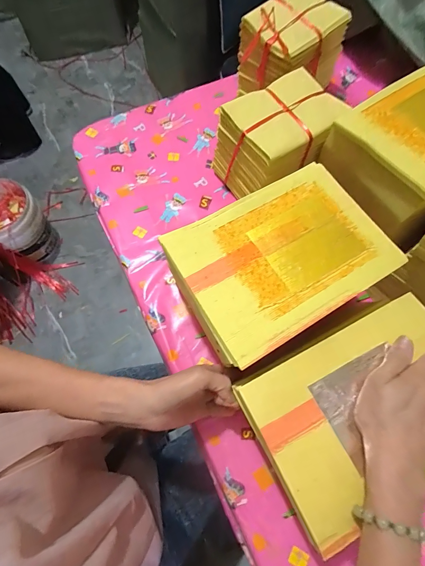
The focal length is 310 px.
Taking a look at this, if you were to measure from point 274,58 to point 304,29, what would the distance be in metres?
0.076

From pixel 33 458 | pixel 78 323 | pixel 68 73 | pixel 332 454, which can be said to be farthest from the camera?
pixel 68 73

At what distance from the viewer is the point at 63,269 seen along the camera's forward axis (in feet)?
4.342

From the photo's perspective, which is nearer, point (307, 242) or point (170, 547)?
point (307, 242)

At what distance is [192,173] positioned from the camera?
57.2cm

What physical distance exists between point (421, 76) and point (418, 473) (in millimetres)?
498

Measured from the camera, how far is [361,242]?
1.177 feet

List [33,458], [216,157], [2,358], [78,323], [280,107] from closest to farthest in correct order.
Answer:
1. [33,458]
2. [2,358]
3. [280,107]
4. [216,157]
5. [78,323]

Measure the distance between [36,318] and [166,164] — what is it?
98.0cm

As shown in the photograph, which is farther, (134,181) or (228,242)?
(134,181)

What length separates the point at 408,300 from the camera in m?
0.350

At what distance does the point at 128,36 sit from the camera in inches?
70.79

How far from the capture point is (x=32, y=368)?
0.338 meters

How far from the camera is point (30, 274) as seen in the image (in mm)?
1269

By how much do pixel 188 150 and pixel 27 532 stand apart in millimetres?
574

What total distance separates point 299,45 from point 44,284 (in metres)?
1.201

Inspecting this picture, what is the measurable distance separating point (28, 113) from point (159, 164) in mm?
1447

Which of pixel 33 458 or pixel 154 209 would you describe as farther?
pixel 154 209

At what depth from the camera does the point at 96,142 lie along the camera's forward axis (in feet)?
1.977

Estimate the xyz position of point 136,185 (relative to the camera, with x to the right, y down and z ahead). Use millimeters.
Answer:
(-139, -178, 565)

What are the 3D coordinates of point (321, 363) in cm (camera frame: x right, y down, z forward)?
(11.5, 8.5, 32.6)

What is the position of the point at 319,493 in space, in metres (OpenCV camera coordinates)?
(0.096, 0.190, 0.279)

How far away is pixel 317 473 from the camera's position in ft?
0.936
